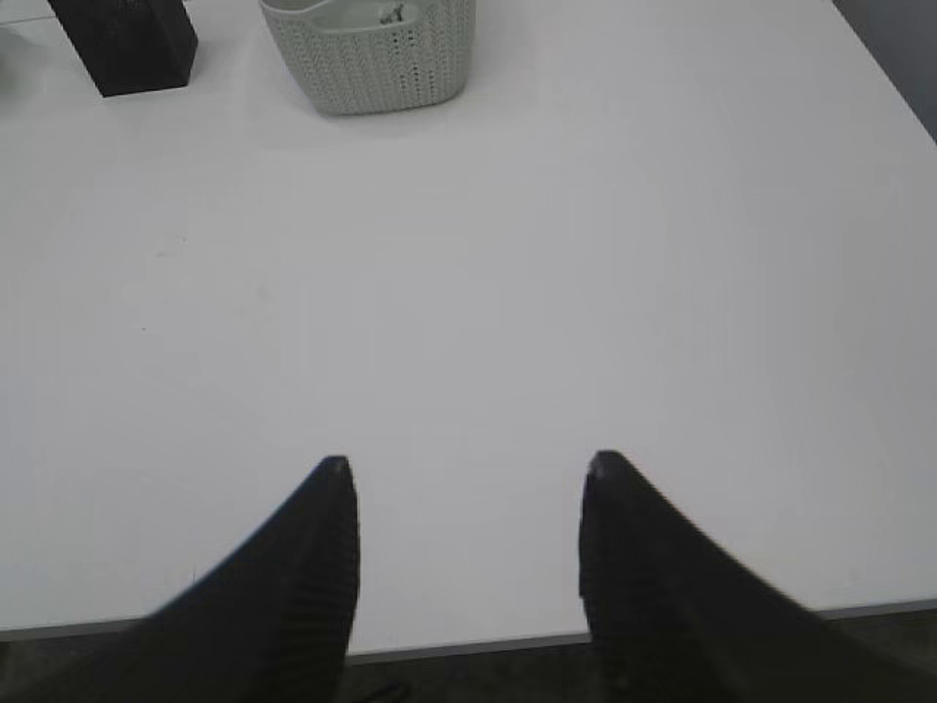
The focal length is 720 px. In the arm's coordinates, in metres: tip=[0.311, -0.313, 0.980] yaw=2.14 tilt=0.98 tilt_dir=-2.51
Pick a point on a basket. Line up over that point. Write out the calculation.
Basket: pixel (362, 57)
Where the gripper would land: (504, 655)
Offset right in the picture ≈ -0.082 m
Offset up in the picture ≈ 0.378 m
Picture right, in the arm's axes = (cos(yaw), sin(yaw)) = (cos(2.14), sin(2.14)) = (-0.539, 0.842)
Picture up, in the arm's axes = (-sin(yaw), cos(yaw)) = (-0.842, -0.539)
Move = offset right · picture right + offset up · picture up = -0.082 · (-0.539, 0.842) + 0.378 · (-0.842, -0.539) = (-0.274, -0.273) m
Goal = tip + move = (0.311, -0.313) + (-0.274, -0.273) = (0.037, -0.586) m
Distance to move = √((-0.274)² + (-0.273)²) = 0.387 m
Lined up before the move (within 0.02 m)? 0.387 ≥ 0.02, so no
